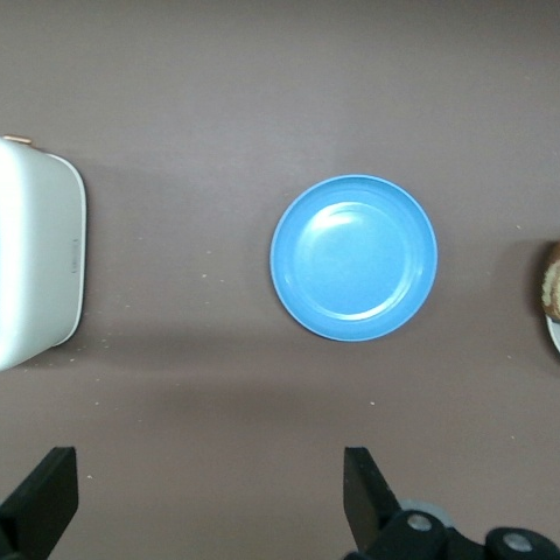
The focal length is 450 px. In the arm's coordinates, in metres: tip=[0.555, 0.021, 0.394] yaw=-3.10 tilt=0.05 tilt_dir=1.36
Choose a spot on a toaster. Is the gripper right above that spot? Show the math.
Toaster: at (12, 198)
Spot straight below the gripper: (236, 292)
Gap right in the picture ≈ -0.191 m
Gap up in the picture ≈ 0.111 m
Picture right, in the arm's axes = (cos(yaw), sin(yaw)) = (cos(-3.10), sin(-3.10)) = (-0.999, -0.042)
Picture up, in the arm's axes = (-sin(yaw), cos(yaw)) = (0.042, -0.999)
Move = gap right · picture right + gap up · picture up = -0.191 · (-0.999, -0.042) + 0.111 · (0.042, -0.999) = (0.195, -0.103) m
Target = tip + move = (0.555, 0.021) + (0.195, -0.103) = (0.750, -0.082) m
Length of the move = √(0.195² + (-0.103)²) = 0.221 m
Lined up (within 0.02 m)? 0.221 ≥ 0.02, so no
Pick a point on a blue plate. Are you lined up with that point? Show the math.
Blue plate: at (355, 242)
Spot straight below the gripper: (236, 292)
Gap right in the picture ≈ 0.146 m
Gap up in the picture ≈ 0.060 m
Picture right, in the arm's axes = (cos(yaw), sin(yaw)) = (cos(-3.10), sin(-3.10)) = (-0.999, -0.042)
Picture up, in the arm's axes = (-sin(yaw), cos(yaw)) = (0.042, -0.999)
Move = gap right · picture right + gap up · picture up = 0.146 · (-0.999, -0.042) + 0.060 · (0.042, -0.999) = (-0.143, -0.066) m
Target = tip + move = (0.555, 0.021) + (-0.143, -0.066) = (0.412, -0.045) m
Length of the move = √((-0.143)² + (-0.066)²) = 0.157 m
Lined up (within 0.02 m)? 0.157 ≥ 0.02, so no
